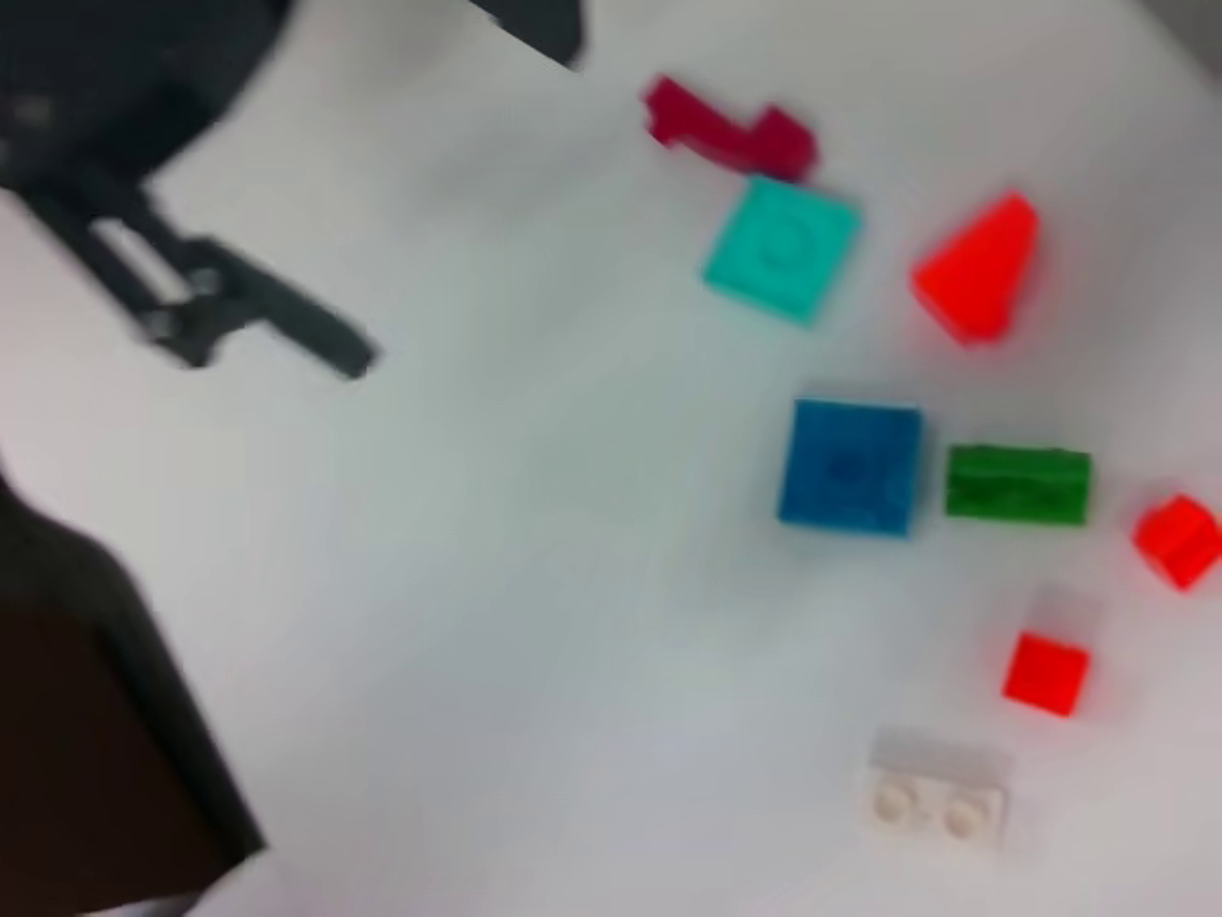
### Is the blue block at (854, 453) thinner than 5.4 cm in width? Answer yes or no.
Yes

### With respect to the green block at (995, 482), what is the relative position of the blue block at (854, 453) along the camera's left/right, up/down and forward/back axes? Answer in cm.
left by 3.1, then up by 0.7, then forward by 1.0

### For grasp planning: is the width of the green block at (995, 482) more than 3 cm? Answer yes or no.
No

